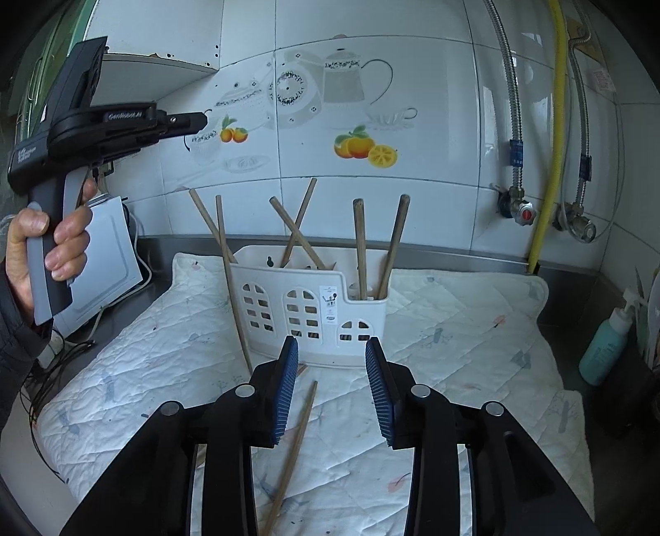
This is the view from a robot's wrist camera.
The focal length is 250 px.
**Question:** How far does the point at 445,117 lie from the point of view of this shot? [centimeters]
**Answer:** 29.4 centimeters

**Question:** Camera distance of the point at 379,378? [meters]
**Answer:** 0.090 meters

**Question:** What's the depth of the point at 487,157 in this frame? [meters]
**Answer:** 0.301 meters

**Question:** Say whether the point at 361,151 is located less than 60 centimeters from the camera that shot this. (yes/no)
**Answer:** yes

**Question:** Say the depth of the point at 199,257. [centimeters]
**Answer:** 50.5 centimeters

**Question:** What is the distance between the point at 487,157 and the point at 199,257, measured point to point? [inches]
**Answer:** 22.9 inches

